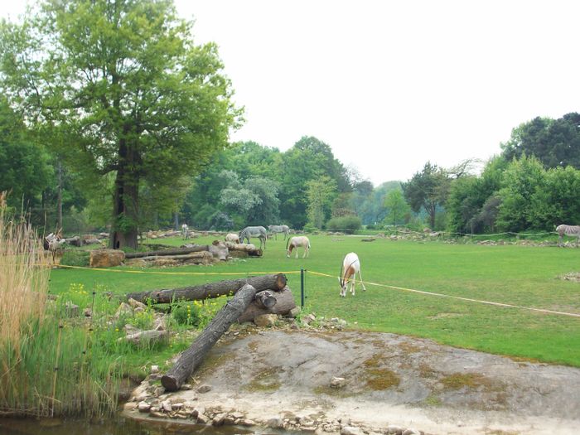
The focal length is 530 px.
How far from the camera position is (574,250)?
28.0m

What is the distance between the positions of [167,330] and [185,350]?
1190 millimetres

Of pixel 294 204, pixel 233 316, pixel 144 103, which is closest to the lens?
pixel 233 316

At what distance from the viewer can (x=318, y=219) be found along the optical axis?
232ft

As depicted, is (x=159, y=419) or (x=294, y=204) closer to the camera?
(x=159, y=419)

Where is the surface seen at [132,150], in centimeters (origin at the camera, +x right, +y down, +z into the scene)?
(-695, -296, 2316)

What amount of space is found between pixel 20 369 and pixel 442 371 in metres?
4.98

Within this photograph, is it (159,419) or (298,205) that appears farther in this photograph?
(298,205)

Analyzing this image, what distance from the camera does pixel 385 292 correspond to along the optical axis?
13.1 metres

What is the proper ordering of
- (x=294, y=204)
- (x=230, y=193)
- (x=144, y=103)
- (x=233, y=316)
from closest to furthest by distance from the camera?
(x=233, y=316), (x=144, y=103), (x=230, y=193), (x=294, y=204)

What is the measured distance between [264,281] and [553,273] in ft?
39.4

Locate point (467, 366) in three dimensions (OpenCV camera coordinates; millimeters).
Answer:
(2214, 1858, 6551)

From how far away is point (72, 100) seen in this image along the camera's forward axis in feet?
71.1

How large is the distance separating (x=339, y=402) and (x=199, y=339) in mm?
2244

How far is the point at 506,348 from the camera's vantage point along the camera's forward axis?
7.23 metres

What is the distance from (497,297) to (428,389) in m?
6.95

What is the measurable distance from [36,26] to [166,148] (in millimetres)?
7519

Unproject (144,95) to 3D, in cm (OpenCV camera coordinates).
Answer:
(-605, -507, 2189)

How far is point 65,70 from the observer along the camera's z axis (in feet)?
68.3

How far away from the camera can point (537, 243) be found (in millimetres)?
34781

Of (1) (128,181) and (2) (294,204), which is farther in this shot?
(2) (294,204)

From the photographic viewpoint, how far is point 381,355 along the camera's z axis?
7125 millimetres

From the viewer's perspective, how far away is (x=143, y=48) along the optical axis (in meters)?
22.0
